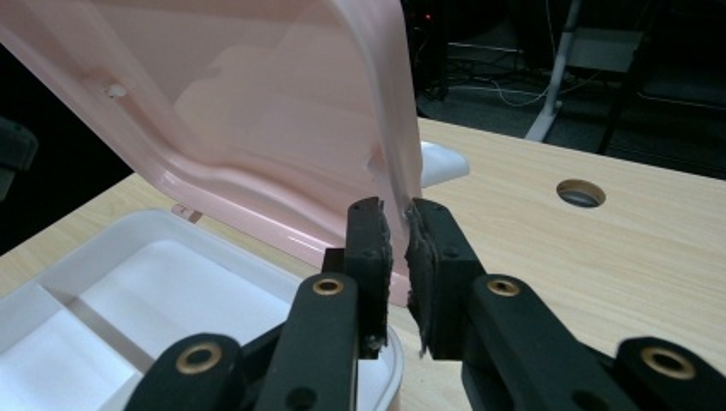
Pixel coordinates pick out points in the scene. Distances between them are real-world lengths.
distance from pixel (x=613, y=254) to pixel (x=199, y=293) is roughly 358 millimetres
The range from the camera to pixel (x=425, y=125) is 546 millimetres.
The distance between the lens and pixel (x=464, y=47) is 2092 millimetres.
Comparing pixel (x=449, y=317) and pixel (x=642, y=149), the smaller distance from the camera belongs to pixel (x=449, y=317).
